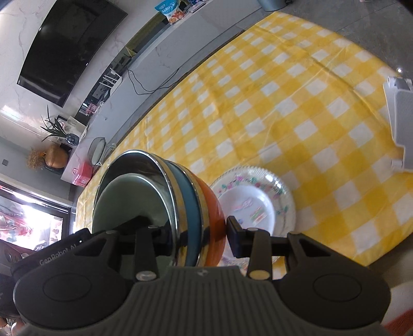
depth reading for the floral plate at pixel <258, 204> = 24.5 centimeters
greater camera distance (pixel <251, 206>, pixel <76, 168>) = Pixel <76, 168>
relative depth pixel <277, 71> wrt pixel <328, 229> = 13.0 centimeters
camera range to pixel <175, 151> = 42.7 centimeters
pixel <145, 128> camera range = 56.8 centimeters
